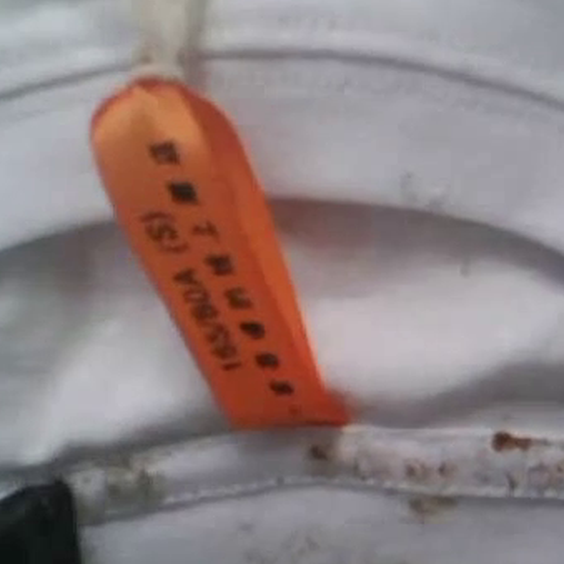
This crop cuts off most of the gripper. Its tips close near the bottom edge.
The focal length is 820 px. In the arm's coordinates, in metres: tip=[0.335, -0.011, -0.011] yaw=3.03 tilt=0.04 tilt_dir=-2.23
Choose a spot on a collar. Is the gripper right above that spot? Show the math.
Collar: at (531, 533)
Spot straight below the gripper: (405, 545)
Offset right in the picture: about 0.019 m
Offset up in the picture: about 0.002 m
Picture right, in the arm's axes = (cos(yaw), sin(yaw)) = (cos(3.03), sin(3.03)) = (-0.994, 0.111)
Picture up, in the arm's axes = (-sin(yaw), cos(yaw)) = (-0.111, -0.994)
Move = offset right * picture right + offset up * picture up = 0.019 * (-0.994, 0.111) + 0.002 * (-0.111, -0.994) = (-0.019, 0.000) m
New position = tip + move = (0.335, -0.011) + (-0.019, 0.000) = (0.316, -0.011) m
Distance to move = sqrt((-0.019)^2 + 0.000^2) = 0.019 m
Lined up (within 0.02 m)? 0.019 < 0.02, so yes
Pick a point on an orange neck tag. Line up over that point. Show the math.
Orange neck tag: at (217, 283)
Spot straight below the gripper: (405, 545)
Offset right in the picture: about -0.022 m
Offset up in the picture: about 0.044 m
Picture right, in the arm's axes = (cos(yaw), sin(yaw)) = (cos(3.03), sin(3.03)) = (-0.994, 0.111)
Picture up, in the arm's axes = (-sin(yaw), cos(yaw)) = (-0.111, -0.994)
Move = offset right * picture right + offset up * picture up = -0.022 * (-0.994, 0.111) + 0.044 * (-0.111, -0.994) = (0.017, -0.046) m
New position = tip + move = (0.335, -0.011) + (0.017, -0.046) = (0.352, -0.057) m
Distance to move = sqrt(0.017^2 + (-0.046)^2) = 0.049 m
Lined up before moving (within 0.02 m)? 0.049 >= 0.02, so no
